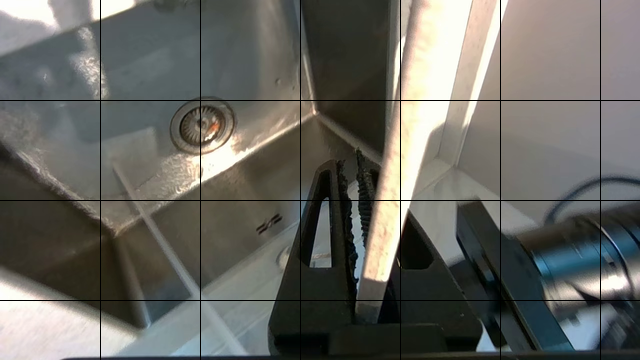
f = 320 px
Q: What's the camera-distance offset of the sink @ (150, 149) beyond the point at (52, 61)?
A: 15.2 centimetres
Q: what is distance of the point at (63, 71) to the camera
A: 39.0 centimetres
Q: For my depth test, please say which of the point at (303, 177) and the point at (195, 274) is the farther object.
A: the point at (303, 177)
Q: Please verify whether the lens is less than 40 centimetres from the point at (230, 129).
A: no
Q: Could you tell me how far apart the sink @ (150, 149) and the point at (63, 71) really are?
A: 16.5 centimetres
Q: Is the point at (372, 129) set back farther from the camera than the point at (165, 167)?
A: yes
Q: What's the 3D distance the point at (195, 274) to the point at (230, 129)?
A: 27.1 centimetres
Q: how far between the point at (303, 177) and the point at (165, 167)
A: 25.6 centimetres
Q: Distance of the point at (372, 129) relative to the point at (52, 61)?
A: 52.1 centimetres
